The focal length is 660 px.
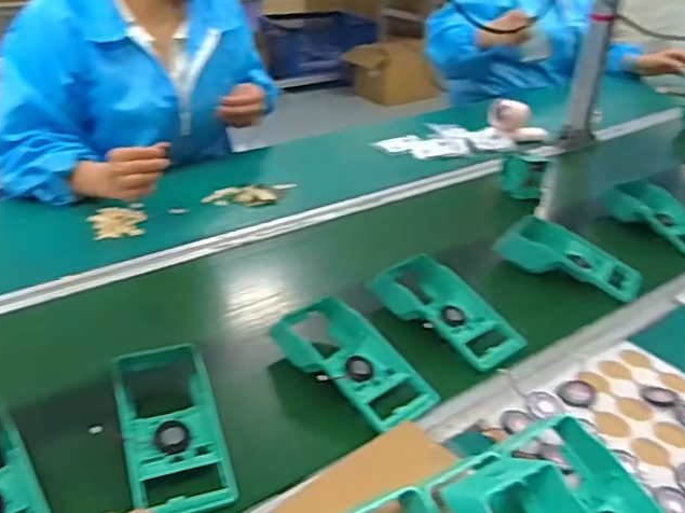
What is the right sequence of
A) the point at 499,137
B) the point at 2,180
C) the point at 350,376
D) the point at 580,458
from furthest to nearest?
1. the point at 499,137
2. the point at 2,180
3. the point at 350,376
4. the point at 580,458

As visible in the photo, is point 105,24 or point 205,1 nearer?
point 105,24

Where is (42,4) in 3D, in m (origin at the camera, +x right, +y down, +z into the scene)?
(-0.494, -0.415, 1.082)

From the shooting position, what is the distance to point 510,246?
95.7cm

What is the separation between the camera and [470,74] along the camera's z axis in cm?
201.5

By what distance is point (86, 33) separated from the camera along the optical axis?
107.6cm

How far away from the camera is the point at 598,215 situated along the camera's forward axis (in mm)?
1175

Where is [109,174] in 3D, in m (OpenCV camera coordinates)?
(-0.346, -0.122, 0.976)

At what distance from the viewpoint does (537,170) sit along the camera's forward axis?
45.39 inches

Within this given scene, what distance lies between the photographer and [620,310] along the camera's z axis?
90.5 centimetres

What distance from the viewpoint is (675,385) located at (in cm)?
72.6

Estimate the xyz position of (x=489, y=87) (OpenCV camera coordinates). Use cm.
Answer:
(44.0, -50.7, 200.0)

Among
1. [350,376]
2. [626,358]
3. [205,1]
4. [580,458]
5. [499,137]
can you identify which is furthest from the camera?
[499,137]

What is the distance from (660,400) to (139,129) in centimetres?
89.2

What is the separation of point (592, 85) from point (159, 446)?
1172 mm

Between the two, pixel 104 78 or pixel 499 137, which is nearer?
pixel 104 78

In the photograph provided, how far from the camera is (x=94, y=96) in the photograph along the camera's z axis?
1118mm

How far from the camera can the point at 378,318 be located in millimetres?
833

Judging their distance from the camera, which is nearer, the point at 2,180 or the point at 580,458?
the point at 580,458

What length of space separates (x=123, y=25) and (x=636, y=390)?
96.7 centimetres

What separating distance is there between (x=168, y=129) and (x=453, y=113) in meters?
1.219

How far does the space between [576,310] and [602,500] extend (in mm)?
435

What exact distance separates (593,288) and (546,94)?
3.903ft
